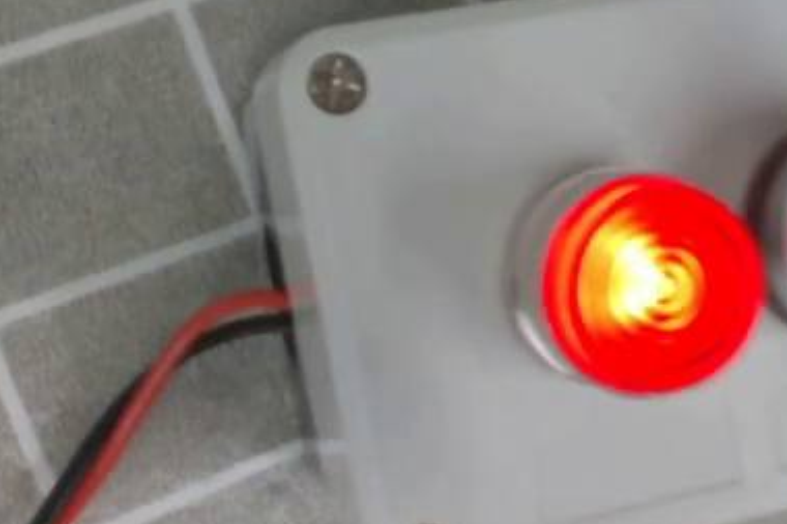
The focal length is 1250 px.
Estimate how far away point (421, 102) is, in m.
0.14
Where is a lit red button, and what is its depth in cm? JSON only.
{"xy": [647, 282], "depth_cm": 13.6}
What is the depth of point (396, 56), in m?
0.14
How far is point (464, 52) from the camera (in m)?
0.14
